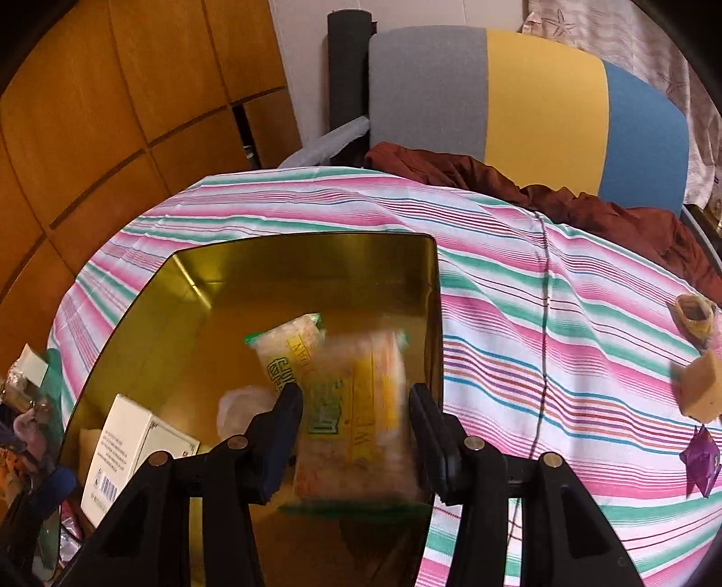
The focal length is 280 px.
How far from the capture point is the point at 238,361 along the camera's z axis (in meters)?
0.210

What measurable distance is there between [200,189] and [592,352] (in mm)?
727

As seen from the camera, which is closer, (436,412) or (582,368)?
(436,412)

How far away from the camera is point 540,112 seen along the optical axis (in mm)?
472

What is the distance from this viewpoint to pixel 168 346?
0.236 meters

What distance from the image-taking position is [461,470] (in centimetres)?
6.7

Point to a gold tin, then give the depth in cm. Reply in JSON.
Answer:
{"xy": [298, 253], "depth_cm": 23.1}

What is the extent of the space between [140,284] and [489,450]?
1.492 ft

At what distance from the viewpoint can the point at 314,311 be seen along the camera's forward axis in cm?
22.9

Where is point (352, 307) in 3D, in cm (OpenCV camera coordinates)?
(-0.1, -0.6, 22.4)

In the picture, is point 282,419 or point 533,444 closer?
point 282,419

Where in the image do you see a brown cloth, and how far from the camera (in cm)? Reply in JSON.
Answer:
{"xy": [551, 201], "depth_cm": 28.2}

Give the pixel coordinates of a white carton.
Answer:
(122,456)

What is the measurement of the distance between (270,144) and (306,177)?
82.2cm

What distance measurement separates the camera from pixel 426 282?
215mm

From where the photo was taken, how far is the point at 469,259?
23.6cm

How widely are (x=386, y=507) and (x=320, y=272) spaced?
0.194 meters

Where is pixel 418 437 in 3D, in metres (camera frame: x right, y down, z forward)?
(0.024, 0.045, 0.093)

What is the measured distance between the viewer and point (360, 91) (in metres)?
0.735

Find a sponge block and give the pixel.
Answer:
(701, 384)

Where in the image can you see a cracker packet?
(284, 352)

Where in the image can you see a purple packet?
(701,456)

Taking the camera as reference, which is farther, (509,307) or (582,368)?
(509,307)
